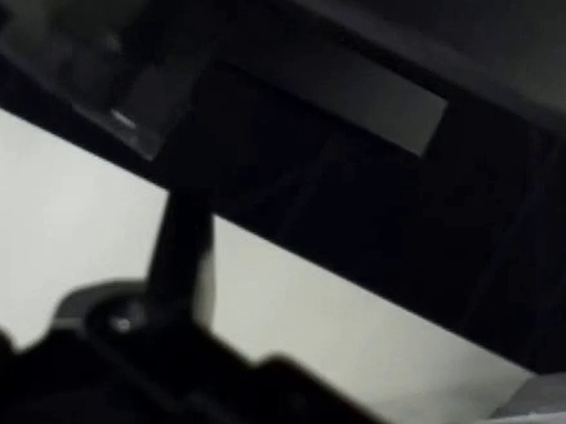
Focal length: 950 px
What's farther from the viewpoint: point 433,411 or point 455,120?

Point 455,120

What's farther from the viewpoint: point 426,362 or point 520,56?

Point 426,362

From this vantage point, how far off is point 413,204?

98.7 centimeters

From where this photo was taken, how far away is point 473,279?

99.5 centimeters

